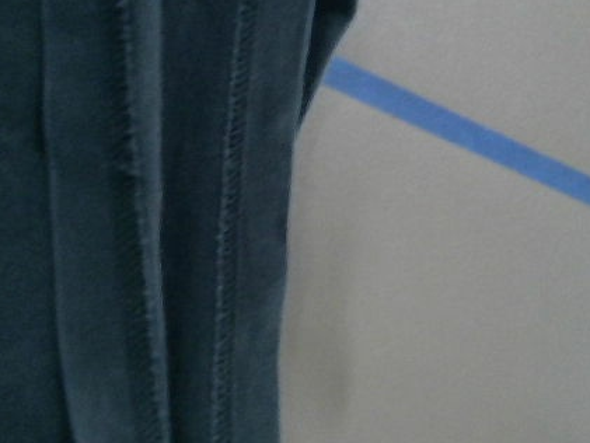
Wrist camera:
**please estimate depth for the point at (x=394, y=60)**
Maybe 20.7 centimetres.

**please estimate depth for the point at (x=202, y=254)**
Maybe 17.1 centimetres.

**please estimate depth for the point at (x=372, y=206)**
Maybe 20.3 centimetres.

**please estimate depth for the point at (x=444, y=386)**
Maybe 21.2 centimetres.

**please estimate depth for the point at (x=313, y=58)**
Maybe 18.8 centimetres.

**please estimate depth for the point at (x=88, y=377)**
Maybe 15.6 centimetres.

